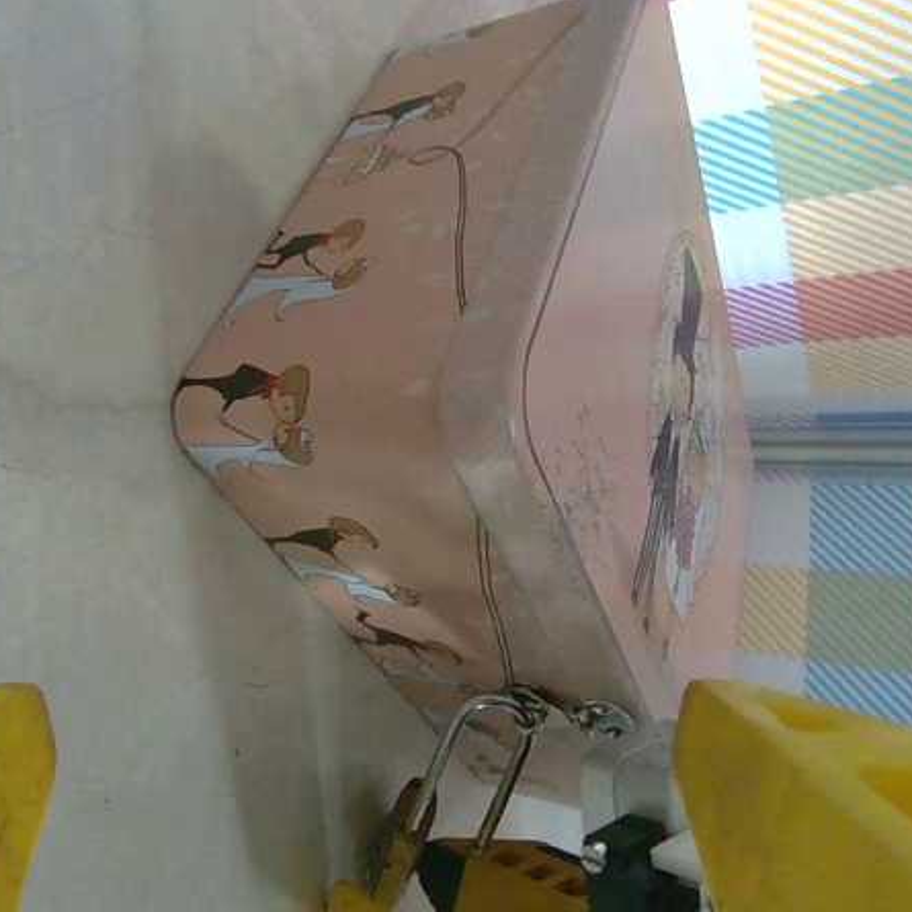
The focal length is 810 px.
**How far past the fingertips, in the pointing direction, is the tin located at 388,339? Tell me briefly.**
The gripper's remaining advance to be level with the tin located at 388,339 is 3.4 in.

